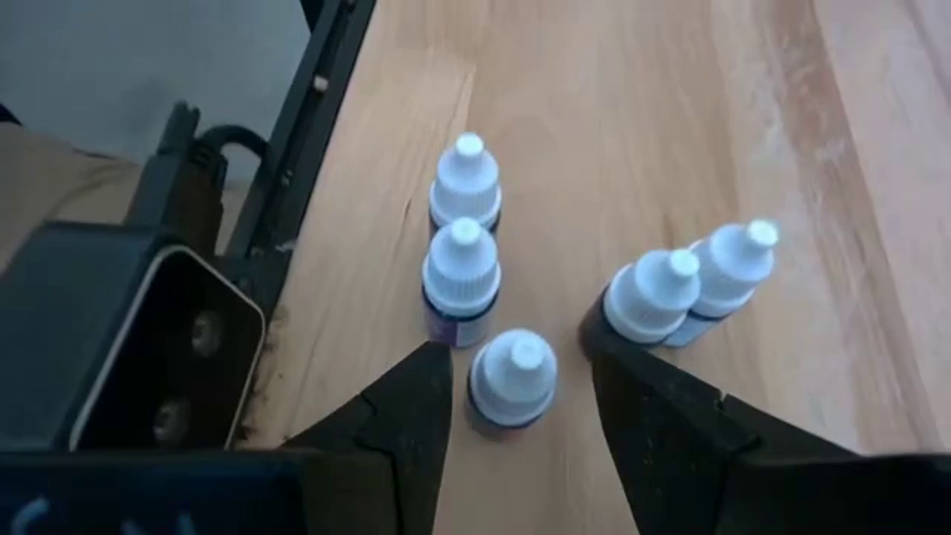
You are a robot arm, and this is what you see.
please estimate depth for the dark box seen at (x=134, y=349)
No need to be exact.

8 centimetres

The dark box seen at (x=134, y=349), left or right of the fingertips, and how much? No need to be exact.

Left by 7 centimetres

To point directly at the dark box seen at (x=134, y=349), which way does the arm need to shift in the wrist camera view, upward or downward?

Up

